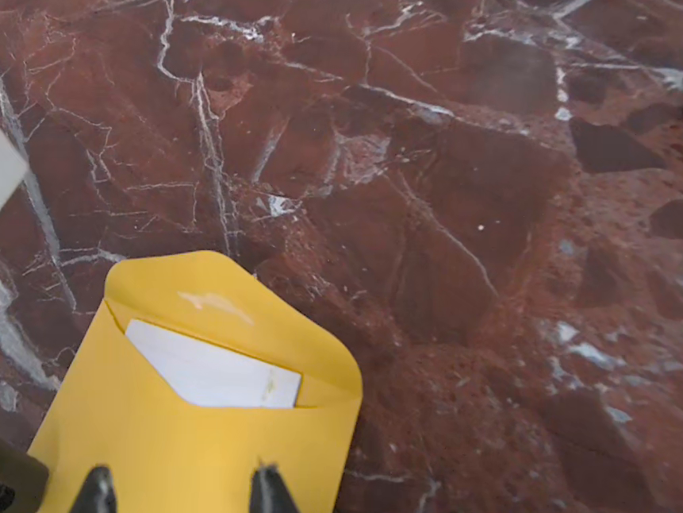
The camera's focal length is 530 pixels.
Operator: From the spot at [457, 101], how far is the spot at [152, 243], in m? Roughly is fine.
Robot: 0.15
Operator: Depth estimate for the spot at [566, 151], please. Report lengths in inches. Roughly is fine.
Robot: 10
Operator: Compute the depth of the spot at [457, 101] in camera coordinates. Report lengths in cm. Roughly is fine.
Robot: 26
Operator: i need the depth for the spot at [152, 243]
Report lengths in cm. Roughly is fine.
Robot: 23
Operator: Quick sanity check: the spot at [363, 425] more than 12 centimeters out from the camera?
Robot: yes
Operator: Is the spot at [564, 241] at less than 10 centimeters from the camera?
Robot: no
